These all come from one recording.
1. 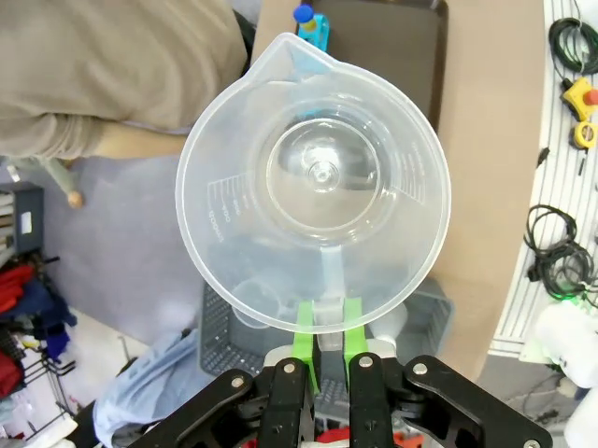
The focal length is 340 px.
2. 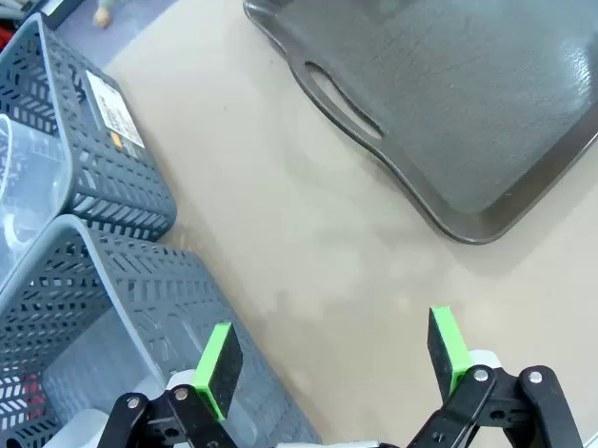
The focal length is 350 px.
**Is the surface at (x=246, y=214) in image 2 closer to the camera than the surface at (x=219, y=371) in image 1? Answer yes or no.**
yes

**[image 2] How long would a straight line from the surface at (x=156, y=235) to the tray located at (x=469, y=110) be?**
approx. 0.267 meters

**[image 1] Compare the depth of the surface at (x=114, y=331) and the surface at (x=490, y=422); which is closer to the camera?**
the surface at (x=490, y=422)

